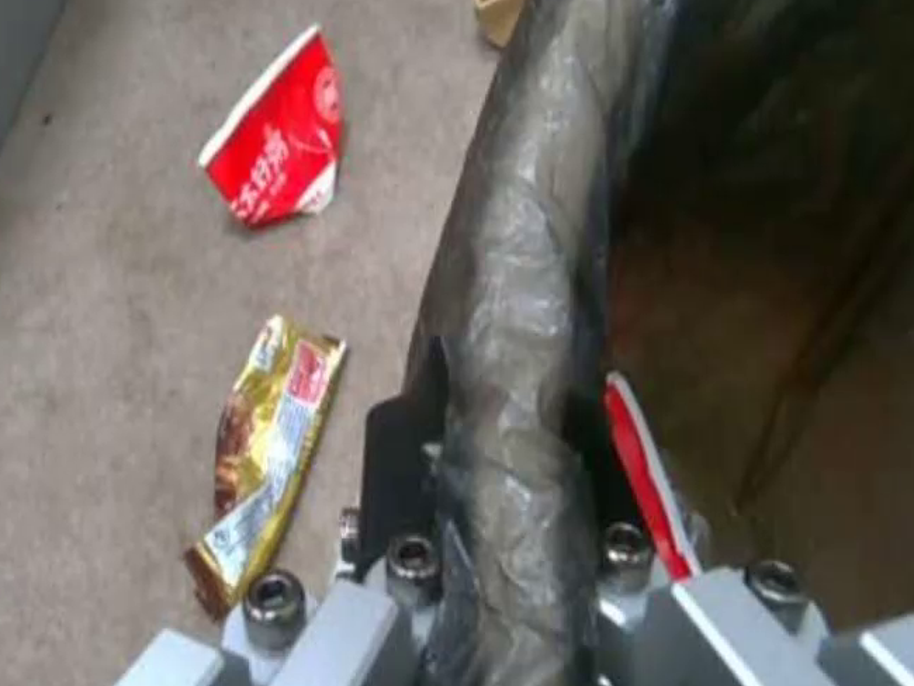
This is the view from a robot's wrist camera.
Query: What's the minimum gripper opening that fits around the yellow wrapper in centimeters? Leave out the unit.
Result: 6.3
Query: Camera-to-yellow wrapper range in centimeters? Leave out the unit.
Result: 51.4
Query: Let me know the depth of the crushed red cup. Answer in centimeters. Leave out the unit.
Result: 62.5
Query: So how long's the crushed red cup in centimeters? Leave out the unit.
Result: 14.6
